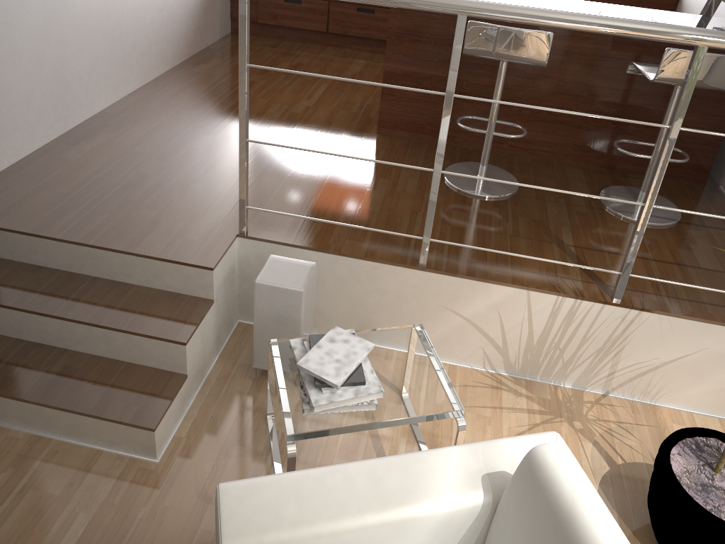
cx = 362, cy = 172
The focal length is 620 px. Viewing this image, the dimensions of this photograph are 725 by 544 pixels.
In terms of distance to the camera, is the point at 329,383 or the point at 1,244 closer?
the point at 329,383

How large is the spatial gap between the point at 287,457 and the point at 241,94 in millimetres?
1251

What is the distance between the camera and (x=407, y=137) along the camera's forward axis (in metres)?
3.63

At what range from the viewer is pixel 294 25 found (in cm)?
521

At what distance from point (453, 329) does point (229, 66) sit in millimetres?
2777

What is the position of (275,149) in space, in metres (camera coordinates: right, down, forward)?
(-0.47, -0.12, 3.33)

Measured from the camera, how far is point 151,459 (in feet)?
6.87

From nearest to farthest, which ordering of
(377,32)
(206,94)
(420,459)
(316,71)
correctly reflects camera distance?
(420,459) < (206,94) < (316,71) < (377,32)

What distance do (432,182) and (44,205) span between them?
1.64 meters

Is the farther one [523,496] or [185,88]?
[185,88]

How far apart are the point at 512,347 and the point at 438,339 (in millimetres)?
304

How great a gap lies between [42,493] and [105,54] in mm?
2352

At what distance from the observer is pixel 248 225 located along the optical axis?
2.63m

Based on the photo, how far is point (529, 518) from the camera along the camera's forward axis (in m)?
1.33

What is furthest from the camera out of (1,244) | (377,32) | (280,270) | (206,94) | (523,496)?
(377,32)

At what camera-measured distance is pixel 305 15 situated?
516 centimetres

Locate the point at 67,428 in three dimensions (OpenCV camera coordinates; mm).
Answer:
(-1006, 871, 2116)

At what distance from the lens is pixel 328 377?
6.04 feet

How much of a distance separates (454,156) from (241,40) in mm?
1609

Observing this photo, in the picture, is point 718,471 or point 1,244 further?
point 1,244

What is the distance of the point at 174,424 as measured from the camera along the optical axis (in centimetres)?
221

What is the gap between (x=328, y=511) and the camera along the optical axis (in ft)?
4.51

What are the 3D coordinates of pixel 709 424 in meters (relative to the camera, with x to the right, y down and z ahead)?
(1.38, 1.00, 2.46)
